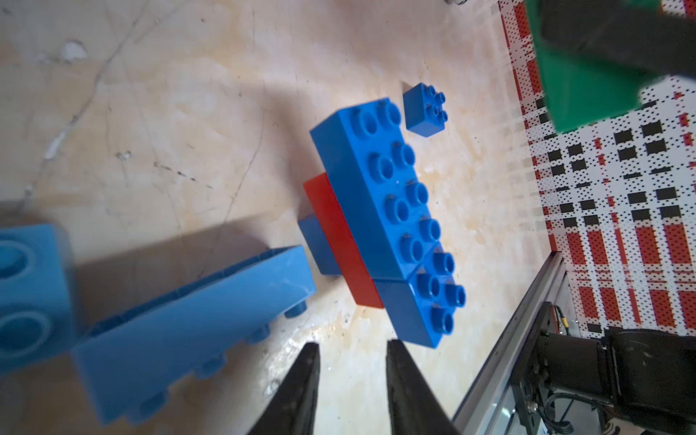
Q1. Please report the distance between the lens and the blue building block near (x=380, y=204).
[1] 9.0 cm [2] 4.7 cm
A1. 1

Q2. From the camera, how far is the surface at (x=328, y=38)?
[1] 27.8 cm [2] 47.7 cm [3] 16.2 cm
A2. 3

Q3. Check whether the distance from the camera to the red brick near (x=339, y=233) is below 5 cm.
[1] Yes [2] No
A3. 2

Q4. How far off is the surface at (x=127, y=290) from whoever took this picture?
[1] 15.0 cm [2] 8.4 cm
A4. 2

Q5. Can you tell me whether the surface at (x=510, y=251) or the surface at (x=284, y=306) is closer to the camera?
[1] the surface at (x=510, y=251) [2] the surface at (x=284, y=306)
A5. 2

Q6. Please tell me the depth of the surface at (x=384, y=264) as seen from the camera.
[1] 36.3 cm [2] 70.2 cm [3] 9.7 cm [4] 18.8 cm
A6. 3

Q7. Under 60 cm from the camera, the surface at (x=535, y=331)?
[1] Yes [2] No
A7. 1

